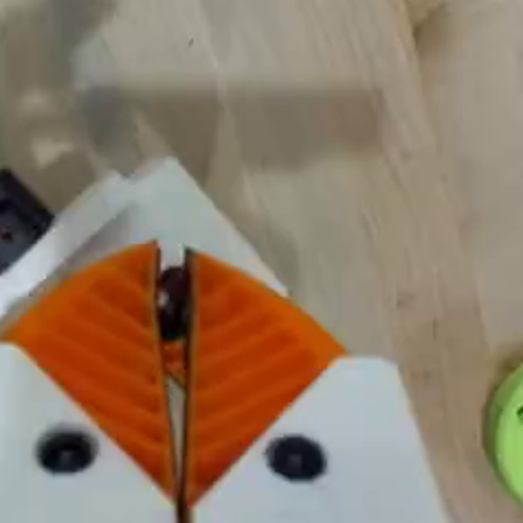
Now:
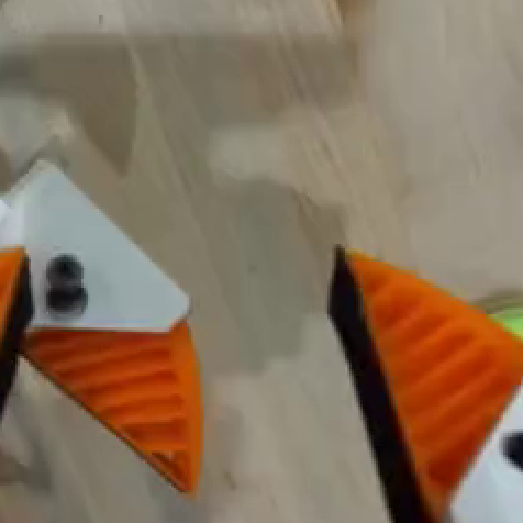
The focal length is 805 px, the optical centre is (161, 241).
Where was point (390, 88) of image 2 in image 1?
[460, 124]
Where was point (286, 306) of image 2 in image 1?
[349, 328]
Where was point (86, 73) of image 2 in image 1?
[173, 94]
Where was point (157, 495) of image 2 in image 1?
hidden
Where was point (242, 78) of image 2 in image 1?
[320, 106]
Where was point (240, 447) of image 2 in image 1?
hidden
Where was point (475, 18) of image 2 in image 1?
out of view
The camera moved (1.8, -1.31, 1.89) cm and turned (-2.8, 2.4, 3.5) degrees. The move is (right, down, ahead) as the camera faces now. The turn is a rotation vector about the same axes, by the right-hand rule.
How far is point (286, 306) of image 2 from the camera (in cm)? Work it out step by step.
Same point in image 1: (349, 328)
Lens distortion: small
Without the rotation = (349, 328) rotated by (2.8, -2.4, -3.5) degrees = (317, 277)
Shift in x = 317 - 286 = 31 px
Pixels from centre = 317 - 161 = 156 px
Depth = (focal length * move right - pixels from centre * move ahead) / shift = (805 * 1.8 - 156 * 1.89) / 31 = (1449 - 294.84) / 31 = 1154.16 / 31 = 37.2 cm
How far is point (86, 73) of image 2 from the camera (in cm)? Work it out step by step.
Same point in image 1: (173, 94)
Lens distortion: small
Without the rotation = (173, 94) rotated by (2.8, -2.4, -3.5) degrees = (129, 53)
Shift in x = 129 - 86 = 43 px
Pixels from centre = 129 - 161 = -32 px
Depth = (focal length * move right - pixels from centre * move ahead) / shift = (805 * 1.8 - (-32) * 1.89) / 43 = (1449 - (-60.48)) / 43 = 1509.48 / 43 = 35.1 cm
